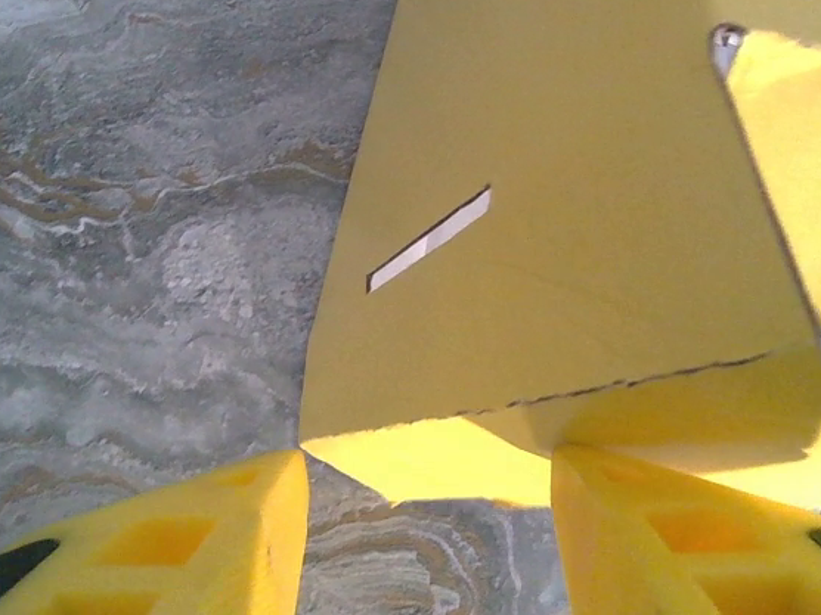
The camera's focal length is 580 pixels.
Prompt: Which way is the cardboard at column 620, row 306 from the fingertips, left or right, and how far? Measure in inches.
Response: right 0.9

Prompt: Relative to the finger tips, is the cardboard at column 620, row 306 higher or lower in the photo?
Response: higher

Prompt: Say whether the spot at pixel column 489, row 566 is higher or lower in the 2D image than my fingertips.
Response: lower

